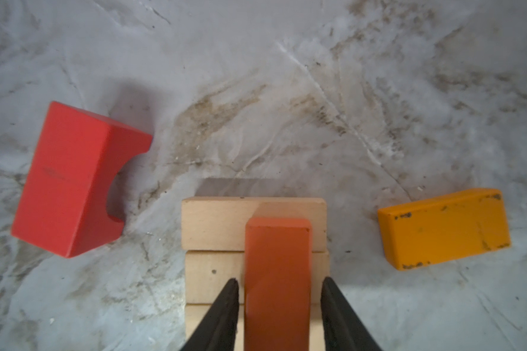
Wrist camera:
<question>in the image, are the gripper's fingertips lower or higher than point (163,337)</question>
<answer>higher</answer>
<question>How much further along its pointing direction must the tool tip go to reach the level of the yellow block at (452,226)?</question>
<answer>1.6 cm</answer>
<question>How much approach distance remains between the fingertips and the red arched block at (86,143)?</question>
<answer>2.3 cm</answer>
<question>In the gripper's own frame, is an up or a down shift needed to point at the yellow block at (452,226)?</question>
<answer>up</answer>
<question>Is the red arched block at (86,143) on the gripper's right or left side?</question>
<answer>left</answer>
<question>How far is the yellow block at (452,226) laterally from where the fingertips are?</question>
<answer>right by 8.7 cm</answer>
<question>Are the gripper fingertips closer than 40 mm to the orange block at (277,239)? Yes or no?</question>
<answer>yes</answer>
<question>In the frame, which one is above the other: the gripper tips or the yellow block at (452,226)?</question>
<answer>the yellow block at (452,226)</answer>
